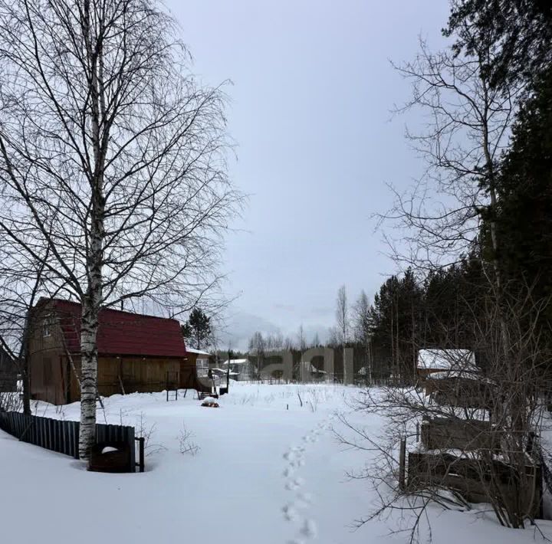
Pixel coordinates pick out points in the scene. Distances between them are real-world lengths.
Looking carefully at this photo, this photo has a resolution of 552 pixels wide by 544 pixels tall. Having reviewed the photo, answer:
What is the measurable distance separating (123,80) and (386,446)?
7340mm

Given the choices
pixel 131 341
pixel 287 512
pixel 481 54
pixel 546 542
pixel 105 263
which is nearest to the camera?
pixel 546 542

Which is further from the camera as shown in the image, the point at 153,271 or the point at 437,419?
the point at 153,271

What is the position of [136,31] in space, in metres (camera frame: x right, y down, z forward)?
(-2.19, -3.79, 6.54)

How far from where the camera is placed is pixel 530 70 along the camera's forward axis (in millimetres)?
6867

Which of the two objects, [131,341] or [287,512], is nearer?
[287,512]

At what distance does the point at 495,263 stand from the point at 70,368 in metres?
18.6

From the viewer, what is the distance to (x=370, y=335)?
3678 cm

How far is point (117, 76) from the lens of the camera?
256 inches

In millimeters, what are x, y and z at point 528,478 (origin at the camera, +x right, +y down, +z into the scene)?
(2883, 2358, 4746)

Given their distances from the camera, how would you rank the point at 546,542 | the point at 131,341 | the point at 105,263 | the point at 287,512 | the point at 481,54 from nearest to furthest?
the point at 546,542
the point at 287,512
the point at 105,263
the point at 481,54
the point at 131,341

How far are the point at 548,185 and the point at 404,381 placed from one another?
149 inches

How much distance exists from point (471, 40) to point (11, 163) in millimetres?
8141

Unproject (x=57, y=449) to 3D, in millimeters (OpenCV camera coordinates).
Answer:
(-3757, 3057, 7164)

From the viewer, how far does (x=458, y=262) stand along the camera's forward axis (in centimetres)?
924

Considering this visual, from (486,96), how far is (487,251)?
3501mm

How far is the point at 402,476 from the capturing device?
5453 mm

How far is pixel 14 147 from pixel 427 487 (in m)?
6.90

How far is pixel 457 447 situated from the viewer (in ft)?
15.1

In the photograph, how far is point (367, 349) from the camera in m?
33.2

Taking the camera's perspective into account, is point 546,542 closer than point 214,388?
Yes

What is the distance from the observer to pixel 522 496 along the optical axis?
455 cm

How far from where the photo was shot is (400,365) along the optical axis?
577 cm
